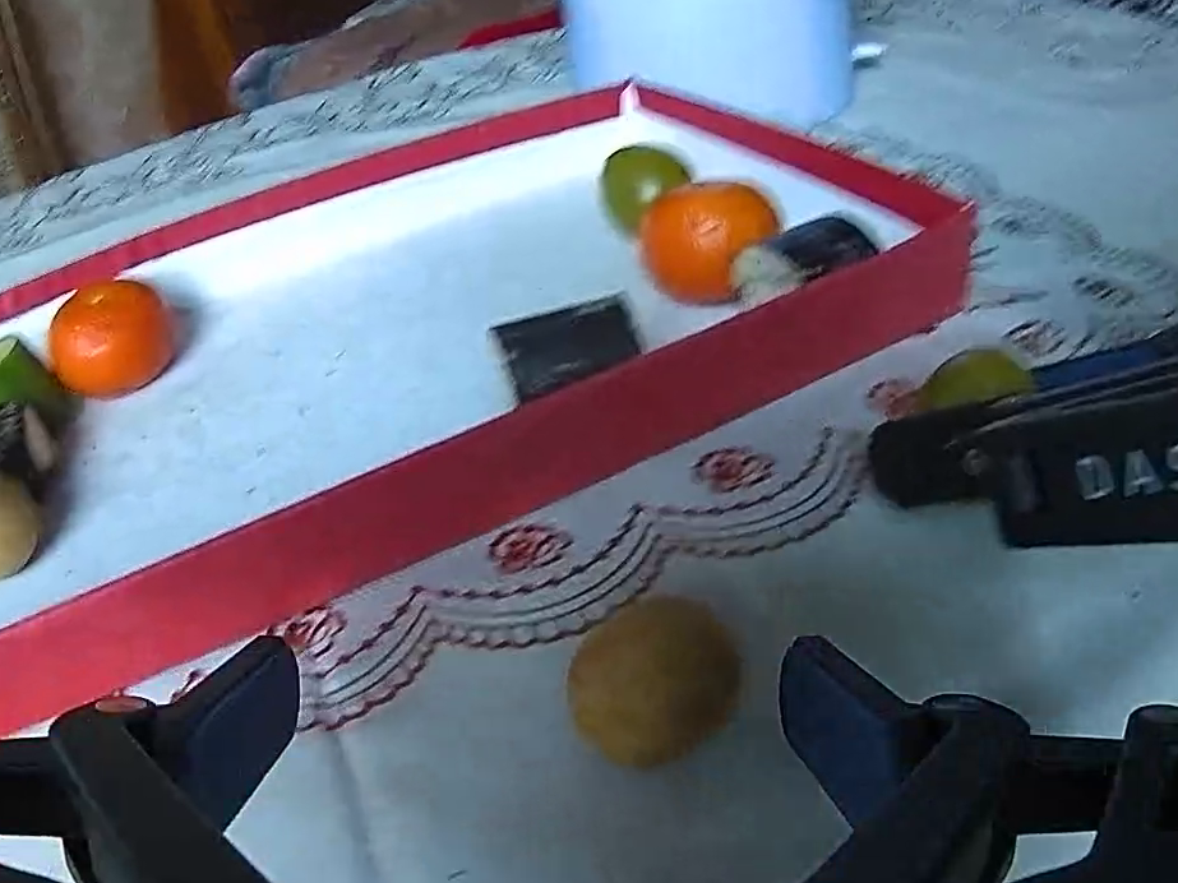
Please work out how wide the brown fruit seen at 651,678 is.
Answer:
31 millimeters
